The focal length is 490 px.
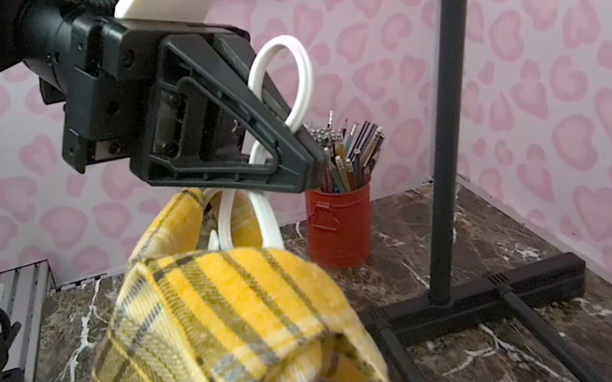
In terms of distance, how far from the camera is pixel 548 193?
30.58 inches

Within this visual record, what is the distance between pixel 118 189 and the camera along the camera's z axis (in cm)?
75.0

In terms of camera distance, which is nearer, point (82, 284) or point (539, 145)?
point (82, 284)

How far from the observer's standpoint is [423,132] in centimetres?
94.2

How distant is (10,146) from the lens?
0.656 meters

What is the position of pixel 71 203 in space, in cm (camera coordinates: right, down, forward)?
(-37.3, 1.9, 72.9)

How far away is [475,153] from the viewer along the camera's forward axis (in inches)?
35.41

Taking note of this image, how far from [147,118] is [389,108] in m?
0.722

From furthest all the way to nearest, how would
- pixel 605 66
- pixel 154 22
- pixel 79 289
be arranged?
pixel 79 289 → pixel 605 66 → pixel 154 22

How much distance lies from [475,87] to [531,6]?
162 millimetres

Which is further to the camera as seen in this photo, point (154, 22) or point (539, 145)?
point (539, 145)

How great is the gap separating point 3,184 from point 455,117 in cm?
62.6

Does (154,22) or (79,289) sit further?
(79,289)

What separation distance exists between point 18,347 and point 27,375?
2.13 inches

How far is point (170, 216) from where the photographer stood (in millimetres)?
202

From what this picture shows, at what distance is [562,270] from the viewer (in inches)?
25.11

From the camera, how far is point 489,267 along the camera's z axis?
70.4cm

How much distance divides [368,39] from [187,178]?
2.191 ft

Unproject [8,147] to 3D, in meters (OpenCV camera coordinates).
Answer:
(-0.438, -0.059, 0.656)

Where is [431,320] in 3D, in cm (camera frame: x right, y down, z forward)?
(13.7, 13.5, 59.2)

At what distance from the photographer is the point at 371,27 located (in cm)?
81.0

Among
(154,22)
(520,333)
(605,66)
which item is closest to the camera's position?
(154,22)

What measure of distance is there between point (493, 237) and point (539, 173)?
118mm
